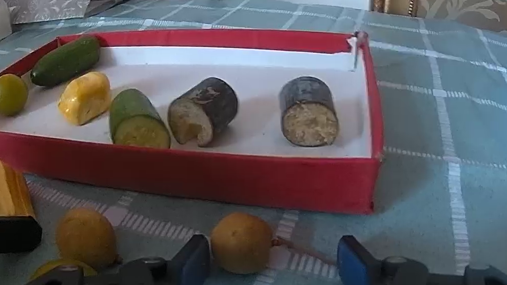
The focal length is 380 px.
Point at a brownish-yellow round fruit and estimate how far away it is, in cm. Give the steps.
Location: (240, 243)
Edges: (222, 268), (264, 220)
Apparent span = √((264 - 222)² + (268 - 220)²) = 64 px
Actual span ≈ 2.7 cm
Depth = focal length · actual span / apparent span = 380 · 2.7 / 64 = 16.0 cm
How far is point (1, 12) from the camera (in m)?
0.482
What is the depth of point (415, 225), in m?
0.188
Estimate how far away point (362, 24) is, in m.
0.491
